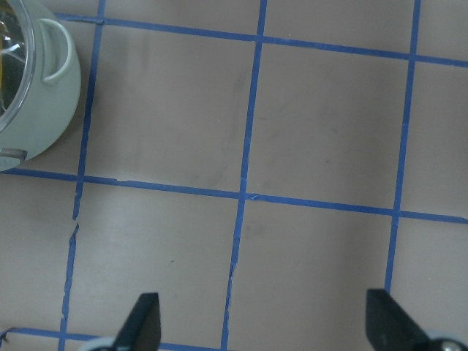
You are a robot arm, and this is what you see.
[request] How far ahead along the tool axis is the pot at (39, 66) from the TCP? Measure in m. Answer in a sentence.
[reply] The gripper's remaining advance to be level with the pot at (39, 66) is 0.238 m.
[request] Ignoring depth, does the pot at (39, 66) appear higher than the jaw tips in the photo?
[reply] Yes.
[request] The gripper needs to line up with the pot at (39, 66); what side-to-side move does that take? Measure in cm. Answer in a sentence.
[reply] The lateral move that lines the hand up with the pot at (39, 66) is 23.6 cm left.
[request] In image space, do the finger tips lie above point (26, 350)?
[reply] Yes.
